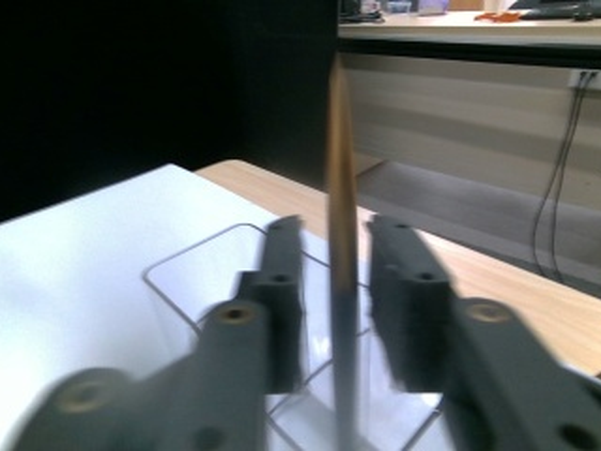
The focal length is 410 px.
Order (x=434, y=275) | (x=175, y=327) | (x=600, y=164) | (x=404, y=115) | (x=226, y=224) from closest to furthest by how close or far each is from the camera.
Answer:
(x=434, y=275), (x=175, y=327), (x=226, y=224), (x=600, y=164), (x=404, y=115)

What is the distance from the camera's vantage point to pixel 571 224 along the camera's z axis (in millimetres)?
1267

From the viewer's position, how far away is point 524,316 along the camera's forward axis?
304 millimetres

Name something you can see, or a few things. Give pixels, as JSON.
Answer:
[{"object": "upright pencil", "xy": [340, 233]}]

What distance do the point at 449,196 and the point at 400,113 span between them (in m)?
0.498

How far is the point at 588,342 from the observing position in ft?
0.911

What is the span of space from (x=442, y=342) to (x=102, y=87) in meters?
0.924

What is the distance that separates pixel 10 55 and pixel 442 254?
0.802 meters

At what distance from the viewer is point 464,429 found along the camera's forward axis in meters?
0.069

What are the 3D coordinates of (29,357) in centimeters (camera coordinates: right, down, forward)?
(-18.6, 9.1, 27.7)

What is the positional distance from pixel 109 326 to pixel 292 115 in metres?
0.960

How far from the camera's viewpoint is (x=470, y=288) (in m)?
0.337

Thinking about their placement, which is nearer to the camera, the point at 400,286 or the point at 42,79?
the point at 400,286

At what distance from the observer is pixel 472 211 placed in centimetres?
168.5

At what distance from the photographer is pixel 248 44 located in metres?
1.026

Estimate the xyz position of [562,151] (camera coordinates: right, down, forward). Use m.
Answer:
(0.754, -0.214, 1.166)

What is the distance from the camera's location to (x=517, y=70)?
3.854ft

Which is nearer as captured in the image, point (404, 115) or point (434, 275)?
point (434, 275)
